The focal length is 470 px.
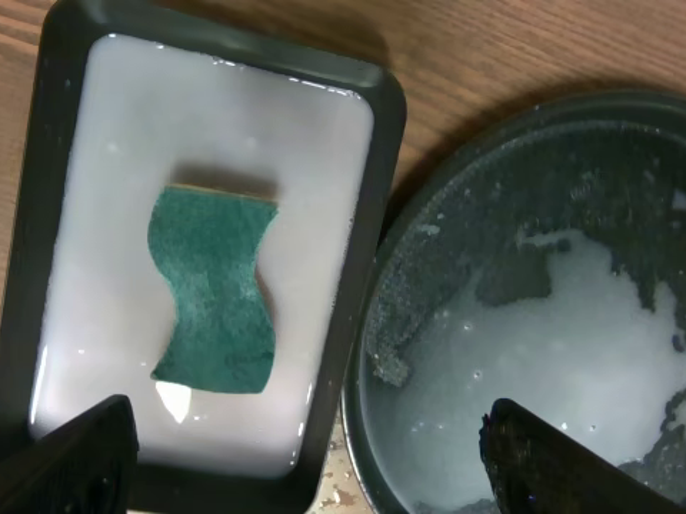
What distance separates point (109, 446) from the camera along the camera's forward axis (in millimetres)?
92

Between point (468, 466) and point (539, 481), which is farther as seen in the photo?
point (468, 466)

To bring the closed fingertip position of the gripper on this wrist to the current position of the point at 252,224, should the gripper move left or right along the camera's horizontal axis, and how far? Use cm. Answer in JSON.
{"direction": "left", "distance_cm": 4.3}

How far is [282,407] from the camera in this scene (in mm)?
302

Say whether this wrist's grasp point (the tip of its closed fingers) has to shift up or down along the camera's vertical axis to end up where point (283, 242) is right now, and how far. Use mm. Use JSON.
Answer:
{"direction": "up", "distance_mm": 43}

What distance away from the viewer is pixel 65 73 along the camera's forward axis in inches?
9.15

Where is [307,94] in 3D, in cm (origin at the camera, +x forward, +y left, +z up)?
(27.8, 2.2, 9.7)

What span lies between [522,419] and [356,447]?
240 millimetres

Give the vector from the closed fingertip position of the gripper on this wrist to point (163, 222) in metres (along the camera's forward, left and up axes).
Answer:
(0.153, 0.091, 0.053)

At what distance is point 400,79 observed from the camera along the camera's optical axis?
29.2cm

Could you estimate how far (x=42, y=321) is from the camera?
0.264 metres

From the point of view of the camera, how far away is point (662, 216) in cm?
33.5

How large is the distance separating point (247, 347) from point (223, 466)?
0.312 ft

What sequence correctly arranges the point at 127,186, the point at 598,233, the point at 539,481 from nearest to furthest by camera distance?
the point at 539,481 < the point at 127,186 < the point at 598,233

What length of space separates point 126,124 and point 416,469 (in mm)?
294

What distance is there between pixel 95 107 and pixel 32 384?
0.169 m

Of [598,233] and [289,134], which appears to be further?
[598,233]

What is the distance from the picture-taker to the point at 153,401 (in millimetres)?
285

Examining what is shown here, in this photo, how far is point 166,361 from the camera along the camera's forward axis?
0.257m

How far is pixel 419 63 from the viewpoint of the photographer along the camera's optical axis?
29.3cm

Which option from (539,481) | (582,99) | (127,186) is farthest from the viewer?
(582,99)

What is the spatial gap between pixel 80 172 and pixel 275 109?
0.391 ft

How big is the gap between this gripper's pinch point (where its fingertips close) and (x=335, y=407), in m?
0.199

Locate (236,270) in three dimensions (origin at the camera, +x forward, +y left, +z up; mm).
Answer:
(260, 61, -8)

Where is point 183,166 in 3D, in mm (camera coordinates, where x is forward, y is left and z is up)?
(270, 95, 54)

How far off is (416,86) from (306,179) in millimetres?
91

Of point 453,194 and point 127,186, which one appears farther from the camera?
point 453,194
